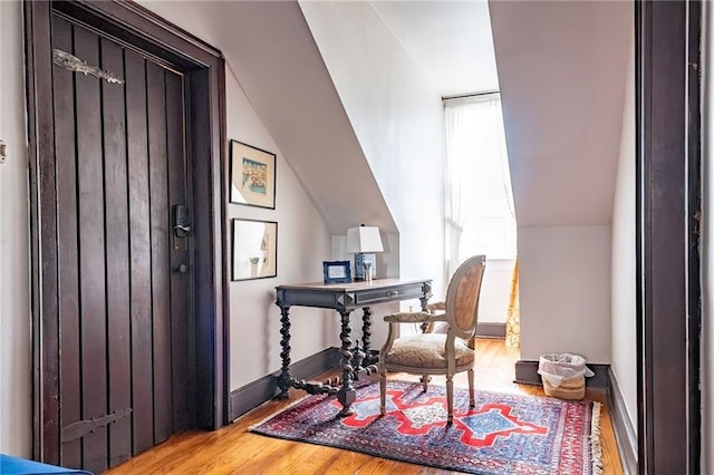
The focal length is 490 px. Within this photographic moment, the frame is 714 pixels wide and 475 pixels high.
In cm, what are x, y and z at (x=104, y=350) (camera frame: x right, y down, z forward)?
(-114, 51, 222)

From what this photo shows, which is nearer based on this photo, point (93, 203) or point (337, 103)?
point (93, 203)

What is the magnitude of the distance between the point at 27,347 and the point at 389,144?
2.60 metres

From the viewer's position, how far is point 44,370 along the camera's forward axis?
183 centimetres

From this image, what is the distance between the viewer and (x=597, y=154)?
2758 millimetres

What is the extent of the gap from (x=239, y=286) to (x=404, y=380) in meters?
1.39

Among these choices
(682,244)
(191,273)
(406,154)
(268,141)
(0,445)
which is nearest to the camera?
(682,244)

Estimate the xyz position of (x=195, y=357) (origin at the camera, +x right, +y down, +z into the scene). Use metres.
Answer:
(-0.89, 0.66, 2.73)

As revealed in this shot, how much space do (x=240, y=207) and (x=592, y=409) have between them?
2.35 m

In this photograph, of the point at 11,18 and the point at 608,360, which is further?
the point at 608,360

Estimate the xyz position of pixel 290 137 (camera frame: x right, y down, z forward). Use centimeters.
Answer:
(-43, -65, 319)

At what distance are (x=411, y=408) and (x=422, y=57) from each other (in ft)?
9.45

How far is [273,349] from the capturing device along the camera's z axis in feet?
10.6

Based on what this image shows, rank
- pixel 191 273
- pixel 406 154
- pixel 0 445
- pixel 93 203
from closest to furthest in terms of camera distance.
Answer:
pixel 0 445 < pixel 93 203 < pixel 191 273 < pixel 406 154

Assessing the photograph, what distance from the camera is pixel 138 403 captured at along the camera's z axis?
2.40 metres

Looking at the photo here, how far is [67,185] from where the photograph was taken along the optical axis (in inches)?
81.1

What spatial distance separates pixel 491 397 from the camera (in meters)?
3.09

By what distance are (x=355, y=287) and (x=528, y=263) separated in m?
1.26

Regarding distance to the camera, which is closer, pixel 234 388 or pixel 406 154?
pixel 234 388

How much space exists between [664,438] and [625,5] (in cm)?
174

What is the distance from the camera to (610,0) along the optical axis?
2076mm

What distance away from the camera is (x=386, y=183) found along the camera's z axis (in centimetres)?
356

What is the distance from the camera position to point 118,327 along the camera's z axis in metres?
2.30
